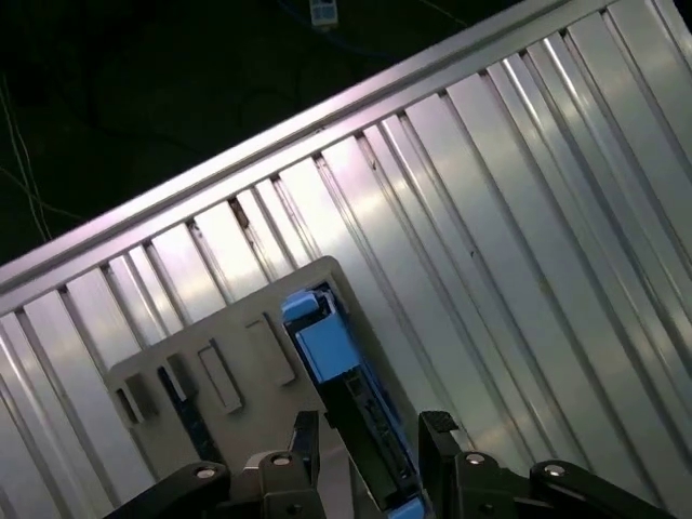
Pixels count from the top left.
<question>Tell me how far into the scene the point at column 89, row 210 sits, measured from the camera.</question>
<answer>117.8 centimetres</answer>
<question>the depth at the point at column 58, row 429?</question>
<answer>35.1 centimetres</answer>
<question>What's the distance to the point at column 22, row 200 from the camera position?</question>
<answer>117.9 centimetres</answer>
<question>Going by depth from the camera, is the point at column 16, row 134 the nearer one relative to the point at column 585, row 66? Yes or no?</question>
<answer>no</answer>
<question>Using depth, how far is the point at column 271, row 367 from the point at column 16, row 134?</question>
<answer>127.7 centimetres</answer>
